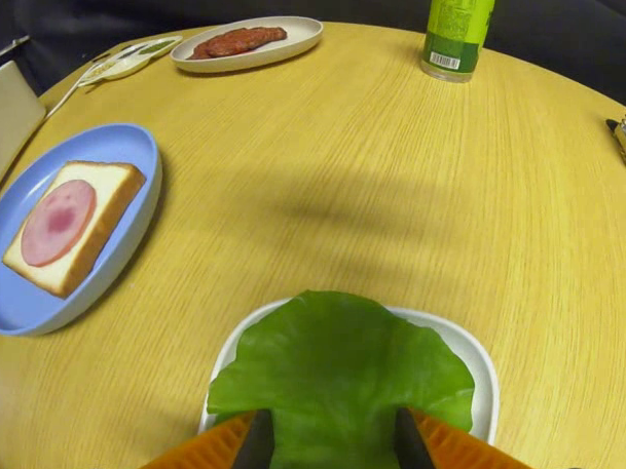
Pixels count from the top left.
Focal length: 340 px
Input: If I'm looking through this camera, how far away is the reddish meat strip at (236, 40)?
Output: approximately 0.378 meters
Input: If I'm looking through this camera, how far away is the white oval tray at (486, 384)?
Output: approximately 0.142 meters
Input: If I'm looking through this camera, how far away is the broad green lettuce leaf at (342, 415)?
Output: approximately 0.130 meters
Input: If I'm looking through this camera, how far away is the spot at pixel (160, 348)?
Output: approximately 0.180 meters
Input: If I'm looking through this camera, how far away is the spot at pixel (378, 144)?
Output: approximately 0.265 meters
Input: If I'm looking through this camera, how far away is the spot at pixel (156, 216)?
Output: approximately 0.240 meters
